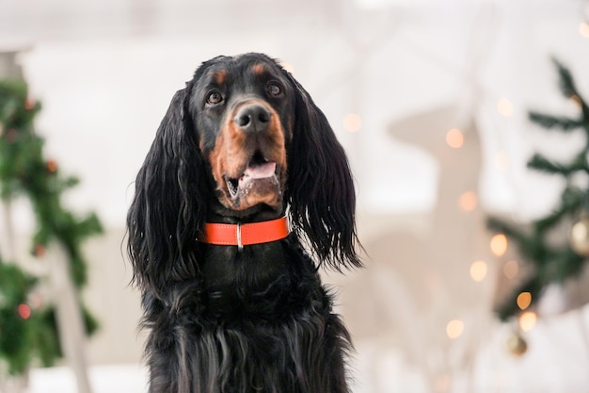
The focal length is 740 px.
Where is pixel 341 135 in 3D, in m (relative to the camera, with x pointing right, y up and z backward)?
(0.22, 0.29, -3.58)

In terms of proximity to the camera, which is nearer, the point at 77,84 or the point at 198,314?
the point at 198,314

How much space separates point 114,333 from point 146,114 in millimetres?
1086

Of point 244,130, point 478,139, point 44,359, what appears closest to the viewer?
point 244,130

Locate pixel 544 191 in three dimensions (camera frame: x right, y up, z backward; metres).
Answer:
(1.26, 0.02, -3.75)

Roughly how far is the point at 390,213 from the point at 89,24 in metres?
1.74

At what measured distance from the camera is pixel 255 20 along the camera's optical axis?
142 inches

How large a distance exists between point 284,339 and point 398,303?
2.46 meters

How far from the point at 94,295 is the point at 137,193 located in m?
2.42

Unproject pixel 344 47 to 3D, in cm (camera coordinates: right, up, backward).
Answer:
(25, 73, -363)

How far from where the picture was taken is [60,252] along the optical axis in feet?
10.1

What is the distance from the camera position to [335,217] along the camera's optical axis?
4.66 ft

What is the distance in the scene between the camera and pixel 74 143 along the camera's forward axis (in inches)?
144

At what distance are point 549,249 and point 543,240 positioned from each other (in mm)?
44

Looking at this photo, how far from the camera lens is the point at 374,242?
3.65 meters

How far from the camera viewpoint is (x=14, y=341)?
2.96m

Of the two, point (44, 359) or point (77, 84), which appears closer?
point (44, 359)

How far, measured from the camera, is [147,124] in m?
3.62

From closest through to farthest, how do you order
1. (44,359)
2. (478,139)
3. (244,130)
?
1. (244,130)
2. (44,359)
3. (478,139)

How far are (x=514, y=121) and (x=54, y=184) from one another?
7.17 ft

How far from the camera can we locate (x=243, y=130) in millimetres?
1234

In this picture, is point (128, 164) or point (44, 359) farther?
point (128, 164)

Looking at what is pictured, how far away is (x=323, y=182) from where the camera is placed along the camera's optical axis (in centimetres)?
139
